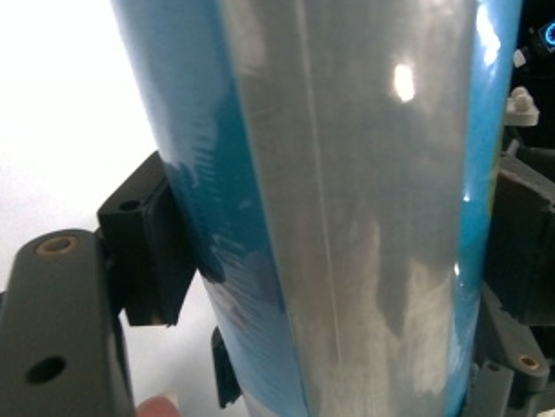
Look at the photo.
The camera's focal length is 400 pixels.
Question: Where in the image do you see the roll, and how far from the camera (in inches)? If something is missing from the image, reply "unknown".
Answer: (332, 213), 2.5 inches

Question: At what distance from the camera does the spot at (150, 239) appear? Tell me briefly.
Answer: Its depth is about 3.1 inches.

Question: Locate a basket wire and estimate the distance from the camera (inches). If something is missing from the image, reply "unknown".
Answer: unknown

